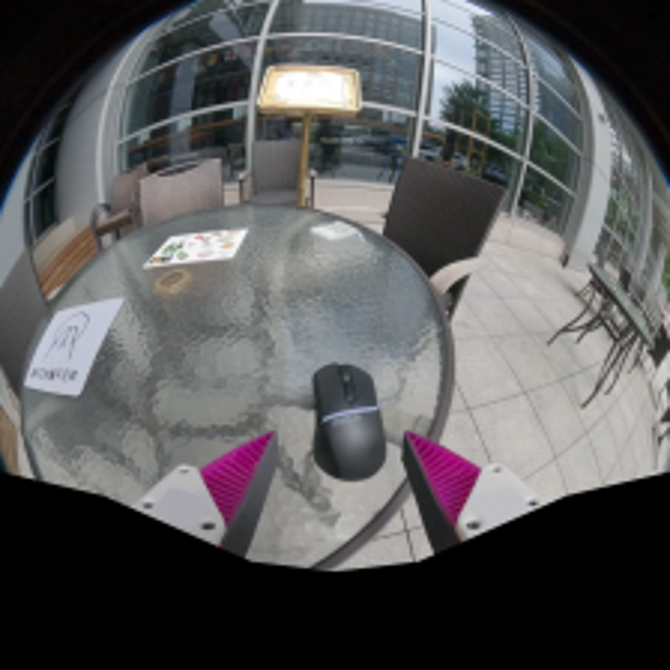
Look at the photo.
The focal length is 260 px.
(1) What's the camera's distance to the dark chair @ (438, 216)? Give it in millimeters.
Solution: 986 mm.
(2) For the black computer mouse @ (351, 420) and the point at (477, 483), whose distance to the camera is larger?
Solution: The black computer mouse @ (351, 420).
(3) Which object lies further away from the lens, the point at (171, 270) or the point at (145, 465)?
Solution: The point at (171, 270).
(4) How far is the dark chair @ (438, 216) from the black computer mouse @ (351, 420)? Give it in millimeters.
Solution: 1064 mm.
